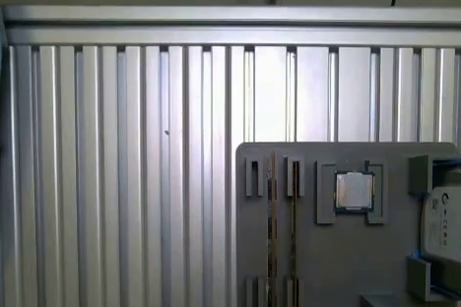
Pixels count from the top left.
Q1. Can you estimate how wide the square silver processor at (355, 185) actually is? Tell me briefly.
A1. 34 mm or so.

